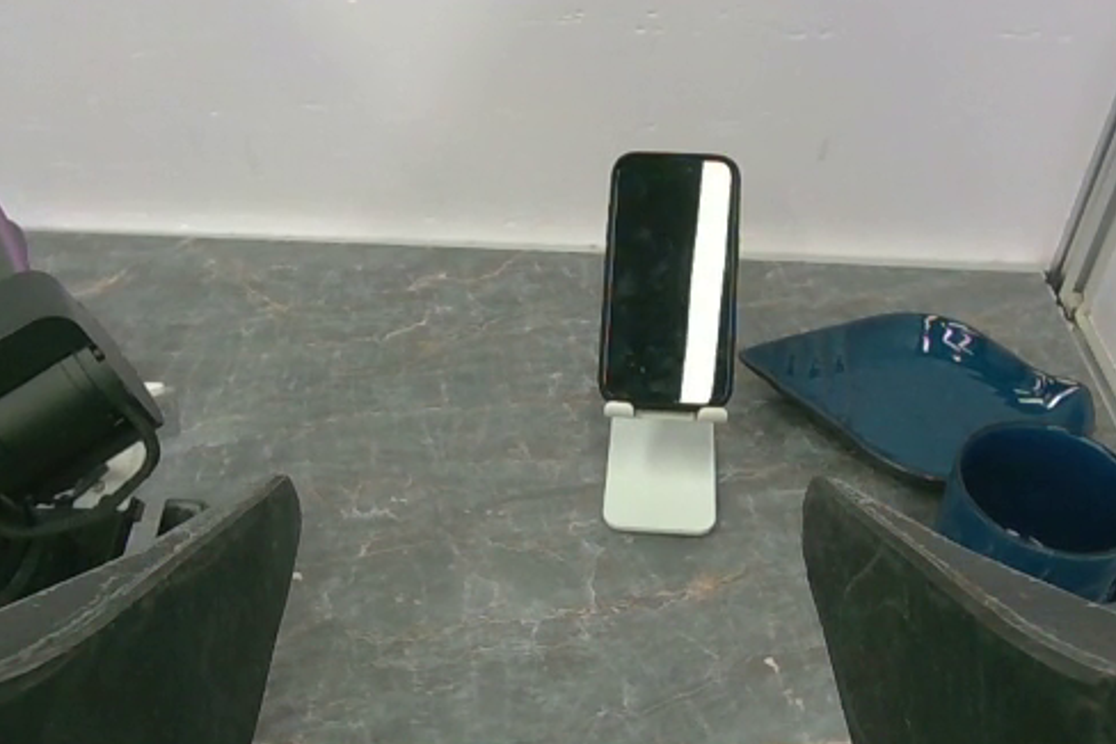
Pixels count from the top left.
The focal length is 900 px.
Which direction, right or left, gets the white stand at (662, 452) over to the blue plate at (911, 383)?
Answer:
right
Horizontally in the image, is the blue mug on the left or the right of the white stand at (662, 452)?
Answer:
right
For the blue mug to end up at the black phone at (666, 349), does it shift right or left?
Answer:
left
